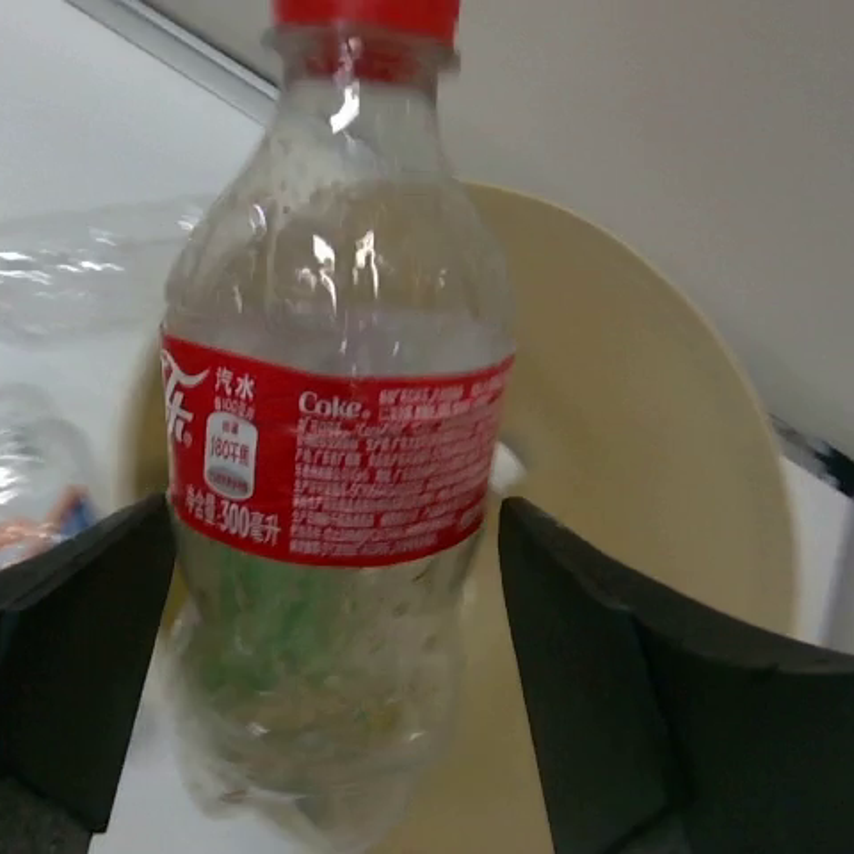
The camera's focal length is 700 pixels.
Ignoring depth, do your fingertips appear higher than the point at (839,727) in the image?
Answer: yes
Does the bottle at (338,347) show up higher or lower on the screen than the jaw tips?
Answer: higher
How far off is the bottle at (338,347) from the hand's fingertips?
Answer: approx. 2 inches
